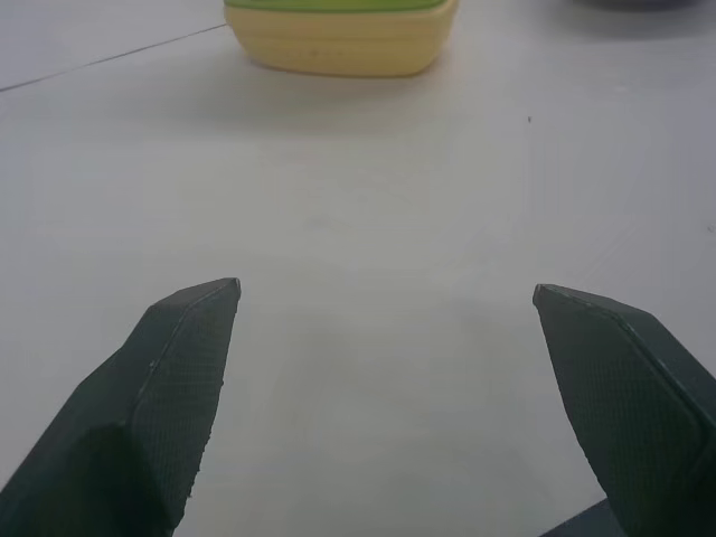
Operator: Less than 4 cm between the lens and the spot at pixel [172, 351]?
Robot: no
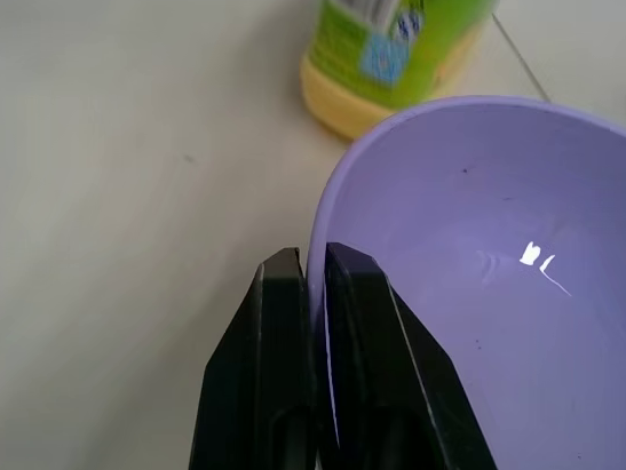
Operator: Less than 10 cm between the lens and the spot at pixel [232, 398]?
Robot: yes
